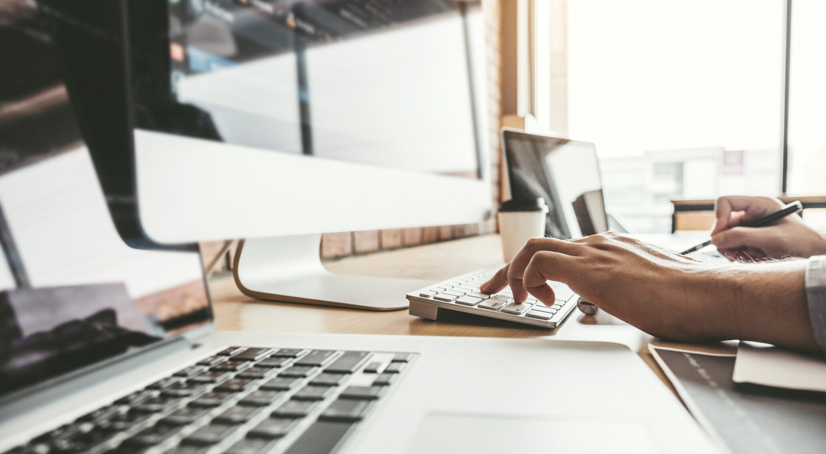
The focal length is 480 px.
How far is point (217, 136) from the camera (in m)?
0.291
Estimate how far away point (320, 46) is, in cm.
35.6
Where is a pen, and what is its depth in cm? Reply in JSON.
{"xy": [759, 222], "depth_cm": 59.3}
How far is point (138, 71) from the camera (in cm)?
25.5
